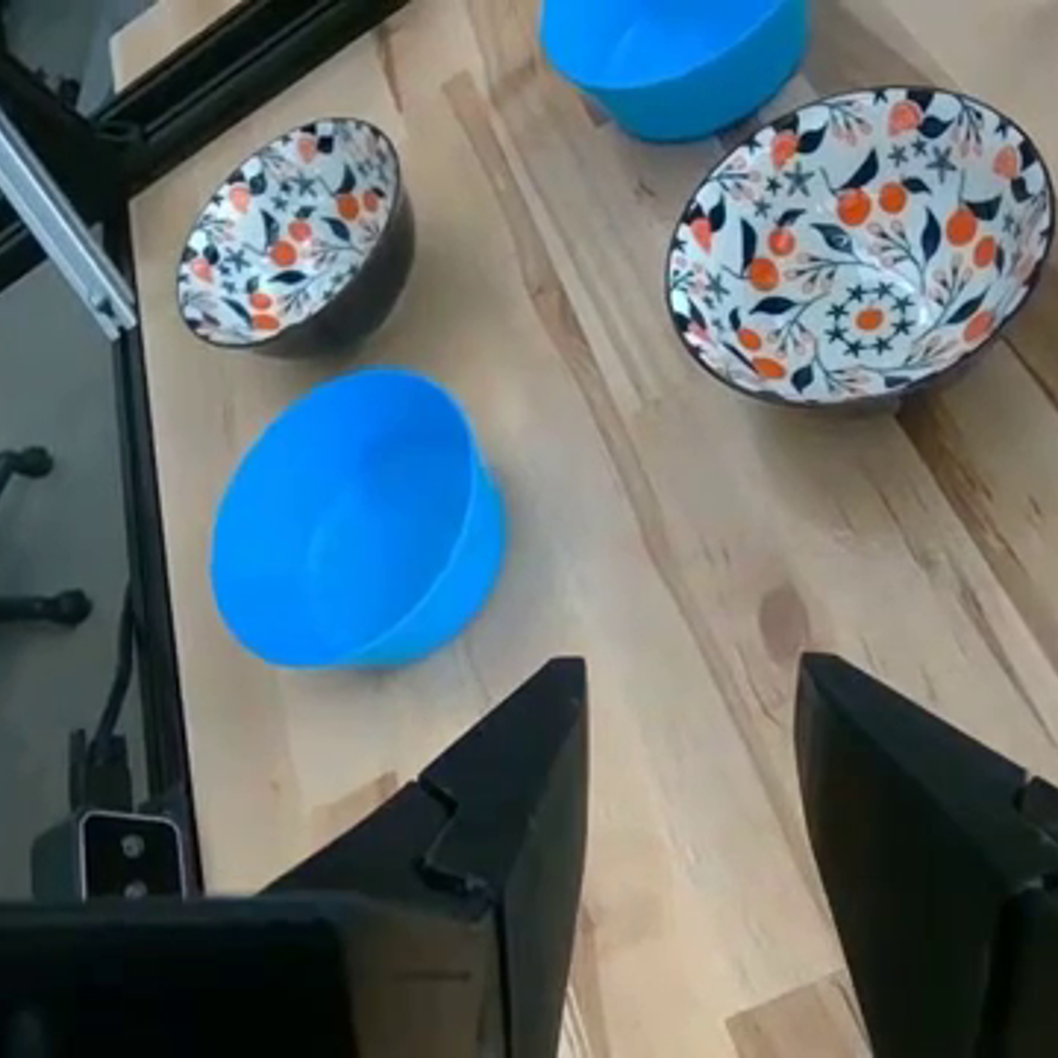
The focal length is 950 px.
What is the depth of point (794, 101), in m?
0.402
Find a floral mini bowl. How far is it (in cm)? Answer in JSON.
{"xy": [865, 224], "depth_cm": 34.5}
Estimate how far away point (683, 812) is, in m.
0.309
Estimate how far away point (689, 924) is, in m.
0.295
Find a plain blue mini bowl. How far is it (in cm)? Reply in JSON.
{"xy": [354, 562], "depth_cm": 40.2}
